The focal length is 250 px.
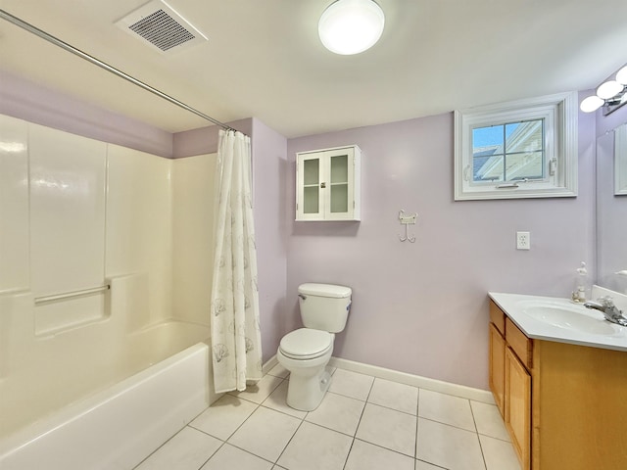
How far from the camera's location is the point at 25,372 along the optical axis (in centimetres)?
139

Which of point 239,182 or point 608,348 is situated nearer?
point 608,348

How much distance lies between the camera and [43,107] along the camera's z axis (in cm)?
156

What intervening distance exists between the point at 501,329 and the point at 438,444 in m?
0.77

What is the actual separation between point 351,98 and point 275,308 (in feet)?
5.95

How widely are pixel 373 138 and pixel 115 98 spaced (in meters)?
1.93

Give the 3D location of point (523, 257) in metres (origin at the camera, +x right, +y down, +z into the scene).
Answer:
(1.42, 0.15, 1.67)

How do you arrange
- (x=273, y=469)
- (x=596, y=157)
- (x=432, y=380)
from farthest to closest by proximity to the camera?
(x=432, y=380) > (x=596, y=157) > (x=273, y=469)

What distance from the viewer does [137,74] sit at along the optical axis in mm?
1473

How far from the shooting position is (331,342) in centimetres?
177

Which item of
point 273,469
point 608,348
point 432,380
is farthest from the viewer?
point 432,380

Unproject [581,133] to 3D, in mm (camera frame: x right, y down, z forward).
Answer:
(1683, -637, 1545)

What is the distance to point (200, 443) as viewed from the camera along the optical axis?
141 centimetres

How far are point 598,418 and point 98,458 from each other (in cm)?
218

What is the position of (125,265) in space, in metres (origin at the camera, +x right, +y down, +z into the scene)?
(-1.48, 0.24, 1.94)

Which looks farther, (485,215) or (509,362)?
(485,215)

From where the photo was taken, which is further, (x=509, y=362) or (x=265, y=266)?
(x=265, y=266)

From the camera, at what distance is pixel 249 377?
71.5 inches

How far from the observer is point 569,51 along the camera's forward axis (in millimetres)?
1220

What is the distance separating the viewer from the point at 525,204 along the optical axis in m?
1.67

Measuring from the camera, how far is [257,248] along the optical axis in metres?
2.04

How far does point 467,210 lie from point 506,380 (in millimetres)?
1090

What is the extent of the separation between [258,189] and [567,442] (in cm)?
224
